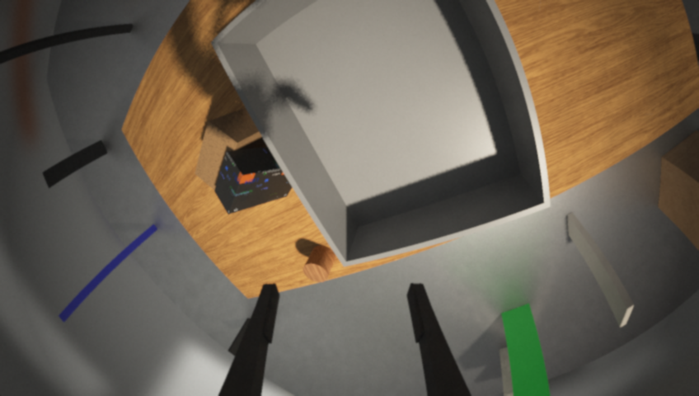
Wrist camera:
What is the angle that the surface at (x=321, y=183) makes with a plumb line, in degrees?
0
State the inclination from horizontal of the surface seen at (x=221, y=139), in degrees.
0
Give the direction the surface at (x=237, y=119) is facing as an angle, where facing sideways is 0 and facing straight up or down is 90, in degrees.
0
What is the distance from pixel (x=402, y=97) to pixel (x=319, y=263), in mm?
261
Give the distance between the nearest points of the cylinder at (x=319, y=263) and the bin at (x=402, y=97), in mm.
63
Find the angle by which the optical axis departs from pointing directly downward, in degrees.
32
